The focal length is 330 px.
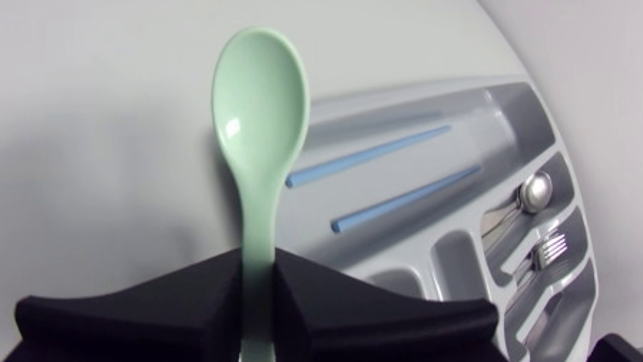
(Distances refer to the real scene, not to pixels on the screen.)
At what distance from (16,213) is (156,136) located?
9.2cm

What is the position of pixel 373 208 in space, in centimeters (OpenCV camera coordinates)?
(3.4, 1.8, 21.1)

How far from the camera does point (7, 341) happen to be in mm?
88

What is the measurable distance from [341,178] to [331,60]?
0.322 feet

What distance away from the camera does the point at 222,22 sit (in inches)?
8.20

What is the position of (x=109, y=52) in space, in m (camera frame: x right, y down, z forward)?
(-0.130, -0.082, 0.161)

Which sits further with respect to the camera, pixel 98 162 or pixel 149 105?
pixel 149 105

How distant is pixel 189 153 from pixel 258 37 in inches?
3.75

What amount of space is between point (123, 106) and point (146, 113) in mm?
15

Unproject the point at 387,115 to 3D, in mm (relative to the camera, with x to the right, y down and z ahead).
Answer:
(43, -42, 204)

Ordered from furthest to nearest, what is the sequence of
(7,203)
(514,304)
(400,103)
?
(514,304) → (400,103) → (7,203)

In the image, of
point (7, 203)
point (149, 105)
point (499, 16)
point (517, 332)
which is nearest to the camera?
point (7, 203)

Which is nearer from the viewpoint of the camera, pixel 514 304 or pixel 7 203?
pixel 7 203

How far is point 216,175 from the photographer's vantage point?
0.172m

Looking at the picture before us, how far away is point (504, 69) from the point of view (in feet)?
1.417

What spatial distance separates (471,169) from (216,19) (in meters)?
0.252

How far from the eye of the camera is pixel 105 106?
0.496ft

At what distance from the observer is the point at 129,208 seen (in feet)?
0.471

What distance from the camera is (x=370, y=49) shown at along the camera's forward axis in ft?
0.896

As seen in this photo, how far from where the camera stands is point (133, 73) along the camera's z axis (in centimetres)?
16.5

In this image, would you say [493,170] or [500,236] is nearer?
[500,236]

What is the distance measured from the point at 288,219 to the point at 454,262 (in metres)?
0.111

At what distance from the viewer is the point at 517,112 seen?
337mm
